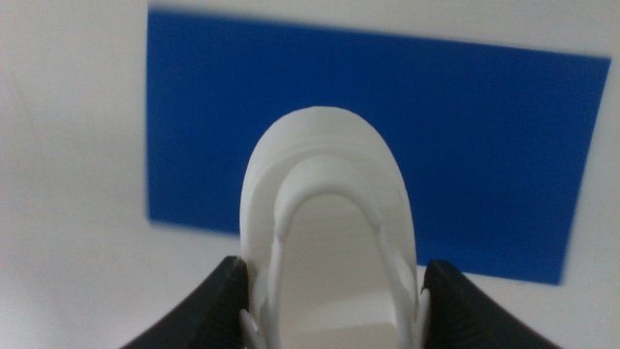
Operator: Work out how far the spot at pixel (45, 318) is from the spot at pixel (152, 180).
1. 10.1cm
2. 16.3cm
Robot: 1.
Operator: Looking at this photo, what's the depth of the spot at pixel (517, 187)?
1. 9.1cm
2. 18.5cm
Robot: 2.
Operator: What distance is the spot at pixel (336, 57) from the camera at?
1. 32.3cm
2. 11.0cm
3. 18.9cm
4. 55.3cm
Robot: 3.
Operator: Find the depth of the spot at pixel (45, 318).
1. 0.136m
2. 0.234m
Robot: 2.
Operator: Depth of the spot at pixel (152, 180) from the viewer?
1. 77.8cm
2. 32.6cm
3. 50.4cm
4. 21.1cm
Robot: 4.
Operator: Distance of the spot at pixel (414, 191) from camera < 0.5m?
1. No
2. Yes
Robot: 2.
